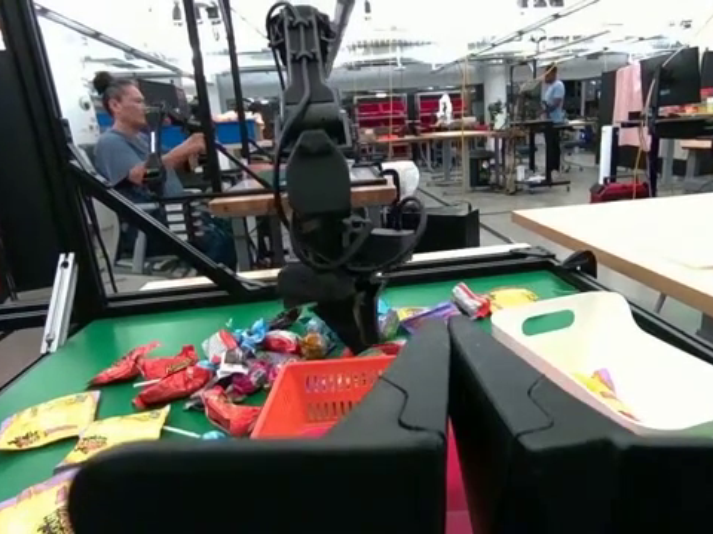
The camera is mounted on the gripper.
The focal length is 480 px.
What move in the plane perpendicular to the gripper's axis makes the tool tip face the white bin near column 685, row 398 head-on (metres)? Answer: 0.218 right, 0.175 down
